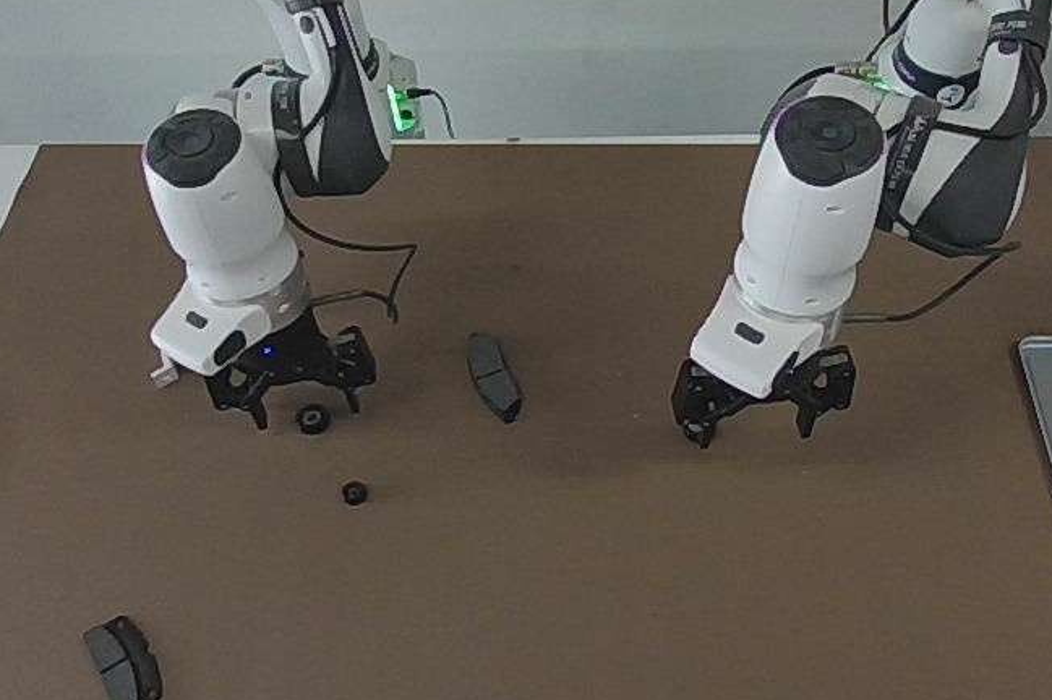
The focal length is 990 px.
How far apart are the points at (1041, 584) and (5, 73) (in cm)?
198.2
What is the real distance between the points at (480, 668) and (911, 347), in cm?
55.2
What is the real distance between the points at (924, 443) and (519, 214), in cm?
52.7
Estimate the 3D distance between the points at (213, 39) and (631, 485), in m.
1.370
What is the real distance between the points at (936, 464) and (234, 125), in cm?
70.4
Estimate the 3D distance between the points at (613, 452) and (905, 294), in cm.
37.9
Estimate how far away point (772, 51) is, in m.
1.935
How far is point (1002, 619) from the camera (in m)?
0.897
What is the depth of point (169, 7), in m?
1.770
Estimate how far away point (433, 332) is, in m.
1.071
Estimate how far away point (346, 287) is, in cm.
110.3
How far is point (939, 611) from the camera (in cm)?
89.8
